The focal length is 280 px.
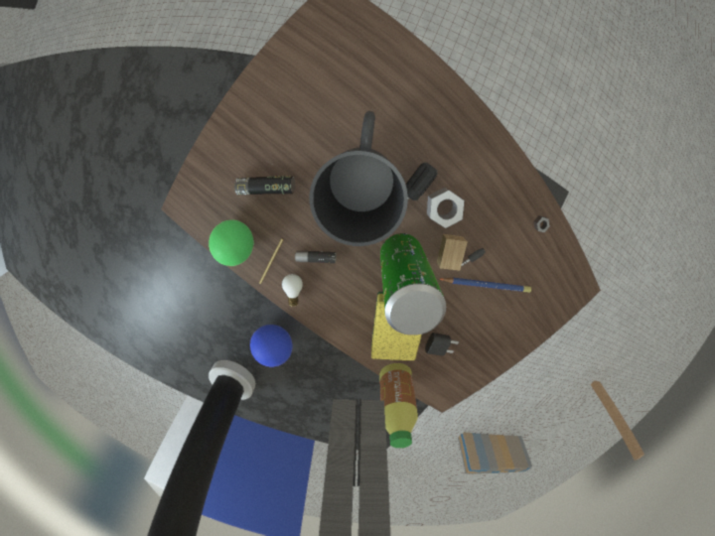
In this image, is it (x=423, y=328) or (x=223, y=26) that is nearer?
(x=423, y=328)

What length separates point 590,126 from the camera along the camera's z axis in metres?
0.862

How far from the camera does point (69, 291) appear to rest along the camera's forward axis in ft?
1.391

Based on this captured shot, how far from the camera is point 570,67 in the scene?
0.756 m

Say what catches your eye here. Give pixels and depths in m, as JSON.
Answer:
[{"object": "bulb", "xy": [292, 288], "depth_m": 0.352}, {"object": "battery", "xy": [315, 256], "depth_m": 0.345}, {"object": "mug", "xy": [358, 194], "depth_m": 0.319}, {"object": "screwdriver", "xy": [420, 181], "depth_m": 0.292}, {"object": "sponge", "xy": [390, 338], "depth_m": 0.378}, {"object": "block", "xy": [451, 252], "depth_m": 0.331}]

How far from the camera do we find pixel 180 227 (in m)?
0.351

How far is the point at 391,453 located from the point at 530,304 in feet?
6.888

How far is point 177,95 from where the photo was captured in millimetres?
269

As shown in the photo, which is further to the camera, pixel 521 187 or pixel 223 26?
pixel 223 26

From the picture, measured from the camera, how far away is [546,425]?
5.942 ft

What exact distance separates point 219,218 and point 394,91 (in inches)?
10.53

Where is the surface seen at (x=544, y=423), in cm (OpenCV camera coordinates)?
(159.4, 132.3, 179.3)

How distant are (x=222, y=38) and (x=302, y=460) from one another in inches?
78.23

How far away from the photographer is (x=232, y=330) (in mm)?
426

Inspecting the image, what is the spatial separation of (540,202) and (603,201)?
122.0 cm

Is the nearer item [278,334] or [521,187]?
[521,187]

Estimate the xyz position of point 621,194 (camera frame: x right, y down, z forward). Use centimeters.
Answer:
(135.6, -38.0, 97.5)

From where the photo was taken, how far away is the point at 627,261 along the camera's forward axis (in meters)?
1.132
